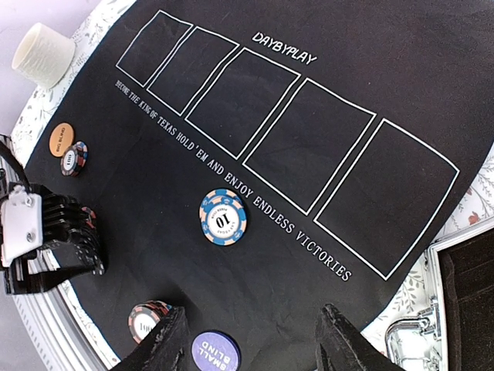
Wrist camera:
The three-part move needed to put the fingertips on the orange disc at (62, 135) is 0.260 m left, 0.020 m up and 0.241 m forward.
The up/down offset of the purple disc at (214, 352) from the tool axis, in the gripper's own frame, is 0.128 m down.
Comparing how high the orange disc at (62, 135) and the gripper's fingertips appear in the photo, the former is higher.
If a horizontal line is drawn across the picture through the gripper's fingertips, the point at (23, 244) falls above it.
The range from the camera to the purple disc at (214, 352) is 0.196 m.
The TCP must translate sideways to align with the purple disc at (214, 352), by 0.030 m left.
